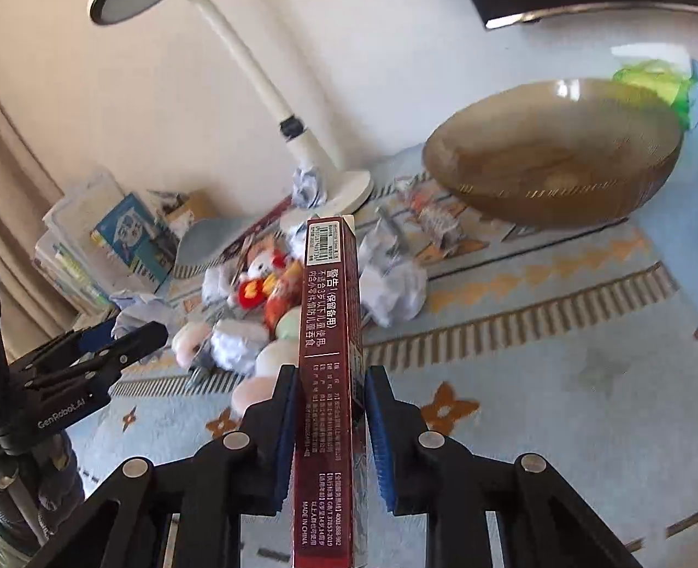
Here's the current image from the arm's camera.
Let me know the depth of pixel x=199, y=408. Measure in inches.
about 12.2 inches
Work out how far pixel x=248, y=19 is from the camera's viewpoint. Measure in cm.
about 39.6 centimetres
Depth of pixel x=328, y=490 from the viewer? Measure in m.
about 0.084 metres
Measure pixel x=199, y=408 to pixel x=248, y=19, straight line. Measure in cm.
about 55.9 centimetres
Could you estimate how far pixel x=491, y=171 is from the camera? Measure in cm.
about 34.8 centimetres
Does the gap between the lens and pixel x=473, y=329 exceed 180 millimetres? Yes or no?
yes
